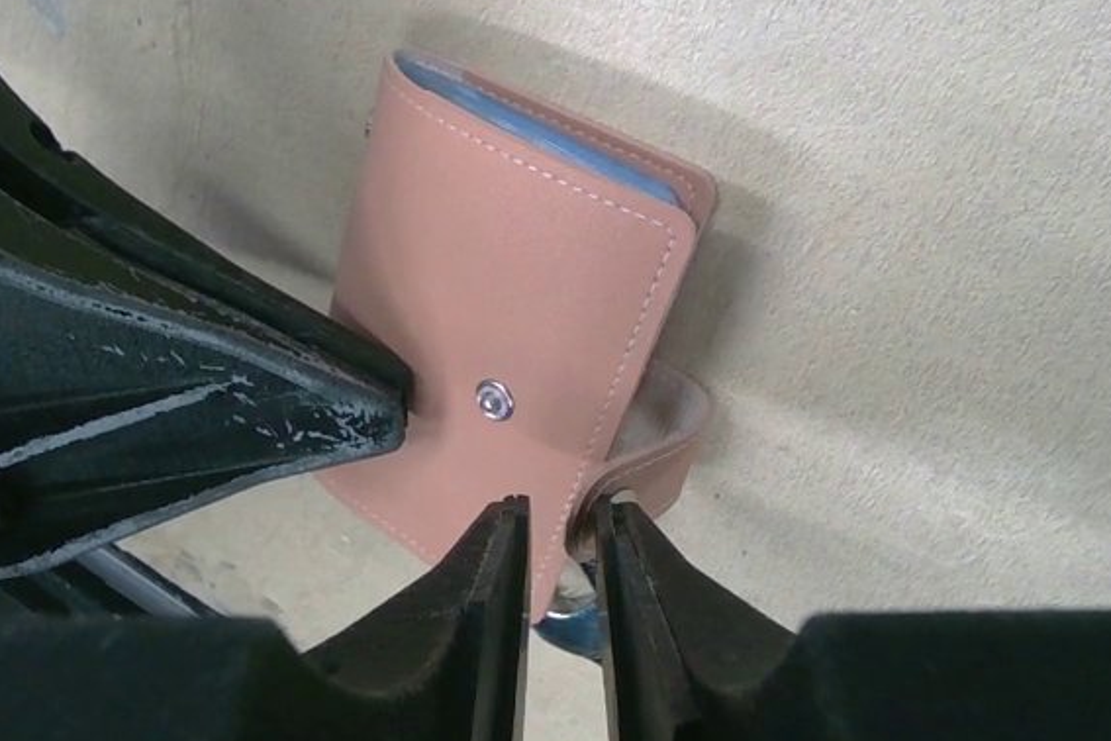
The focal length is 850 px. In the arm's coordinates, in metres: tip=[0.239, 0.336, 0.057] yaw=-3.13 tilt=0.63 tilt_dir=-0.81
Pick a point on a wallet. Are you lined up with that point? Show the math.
Wallet: pixel (528, 220)
Where the gripper would land, going straight down: (616, 485)
Offset right in the picture ≈ -0.016 m
Offset up in the picture ≈ 0.052 m
Picture right, in the arm's axes = (cos(yaw), sin(yaw)) = (cos(-3.13), sin(-3.13)) = (-1.000, -0.012)
Picture up, in the arm's axes = (-sin(yaw), cos(yaw)) = (0.012, -1.000)
Move = offset right · picture right + offset up · picture up = -0.016 · (-1.000, -0.012) + 0.052 · (0.012, -1.000) = (0.017, -0.052) m
Goal = tip + move = (0.239, 0.336) + (0.017, -0.052) = (0.256, 0.284) m
Length of the move = √(0.017² + (-0.052)²) = 0.055 m
Lined up (within 0.02 m)? 0.055 ≥ 0.02, so no
